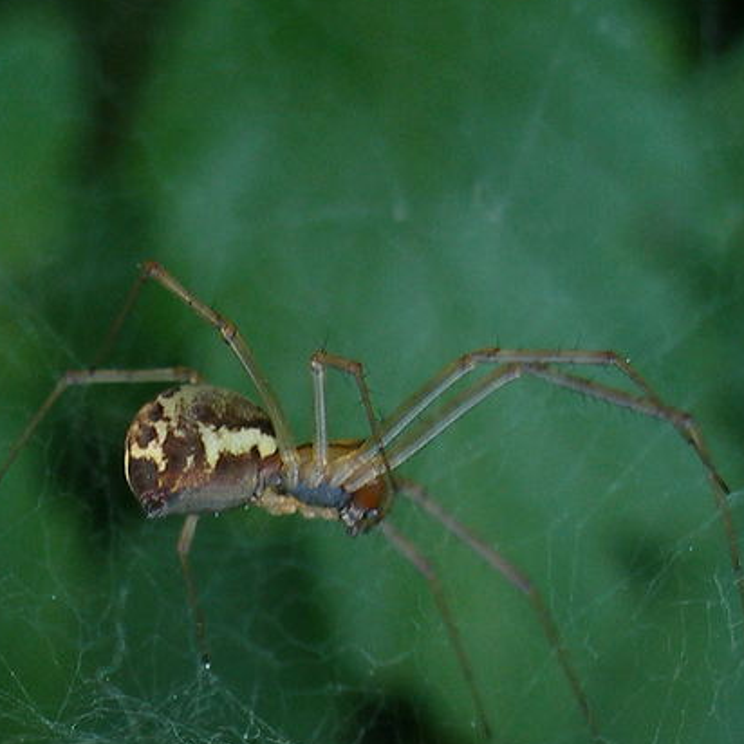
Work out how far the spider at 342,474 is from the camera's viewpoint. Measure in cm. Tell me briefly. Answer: I'd estimate 4.5 centimetres.
